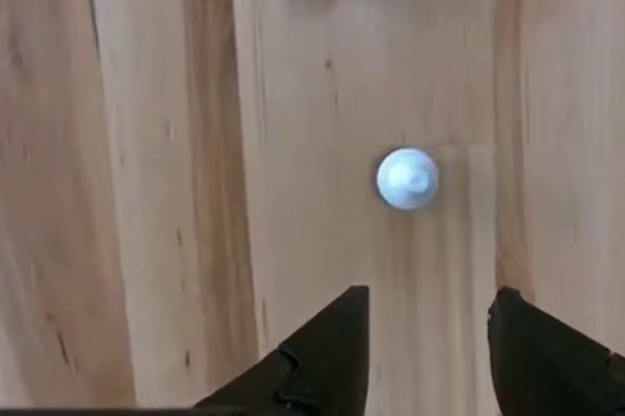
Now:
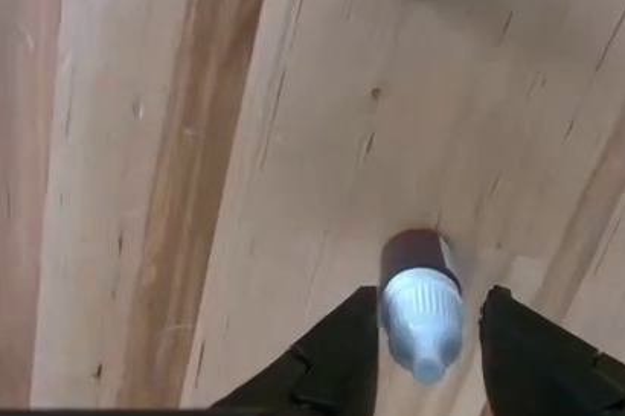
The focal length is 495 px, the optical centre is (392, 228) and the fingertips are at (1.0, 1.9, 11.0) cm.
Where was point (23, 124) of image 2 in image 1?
[91, 170]
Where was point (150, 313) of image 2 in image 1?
[216, 296]
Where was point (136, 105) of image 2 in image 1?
[167, 130]
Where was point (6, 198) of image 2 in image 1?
[88, 235]
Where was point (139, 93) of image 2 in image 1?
[168, 120]
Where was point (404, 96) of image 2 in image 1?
[349, 60]
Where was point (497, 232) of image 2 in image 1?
[447, 133]
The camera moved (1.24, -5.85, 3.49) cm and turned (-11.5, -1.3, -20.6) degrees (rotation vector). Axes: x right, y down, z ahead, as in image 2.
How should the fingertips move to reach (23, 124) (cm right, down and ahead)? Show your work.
Match in image 1: (91, 170)
Lens distortion: small
Corrected for the turn = (91, 170) rotated by (11.5, 1.3, 20.6) degrees = (146, -39)
Shift in y = -39 - 124 = -163 px
Pixels from centre = -39 - 228 = -267 px
Depth = (focal length · move down - pixels from centre · move ahead) / shift = (495 · (-5.85) - (-267) · 3.49) / (-163) = (-2895.75 - (-931.83)) / (-163) = -1963.92 / (-163) = 12.0 cm
Right of the camera = (x - centre x) · depth / focal length = (23 - 392) · 12.0 / 495 = -8.9 cm
Down from the camera = (y - centre y) · depth / focal length = (124 - 228) · 12.0 / 495 = -2.5 cm
Offset = (right, down, depth) - fingertips = (-8.9, -2.5, 12.0) - (1.0, 1.9, 11.0) = (-9.9, -4.4, 1.0) cm
Would the fingertips close on that exact spot? no
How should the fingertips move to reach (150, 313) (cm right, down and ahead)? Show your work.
Match in image 1: (216, 296)
Lens distortion: small
Corrected for the turn = (216, 296) rotated by (11.5, 1.3, 20.6) degrees = (233, 134)
Shift in y = 134 - 313 = -179 px
Pixels from centre = 134 - 228 = -94 px
Depth = (focal length · move down - pixels from centre · move ahead) / shift = (495 · (-5.85) - (-94) · 3.49) / (-179) = (-2895.75 - (-328.06)) / (-179) = -2567.69 / (-179) = 14.3 cm
Right of the camera = (x - centre x) · depth / focal length = (150 - 392) · 14.3 / 495 = -7.0 cm
Down from the camera = (y - centre y) · depth / focal length = (313 - 228) · 14.3 / 495 = 2.5 cm
Offset = (right, down, depth) - fingertips = (-7.0, 2.5, 14.3) - (1.0, 1.9, 11.0) = (-8.0, 0.6, 3.3) cm
Would the fingertips close on that exact spot? no
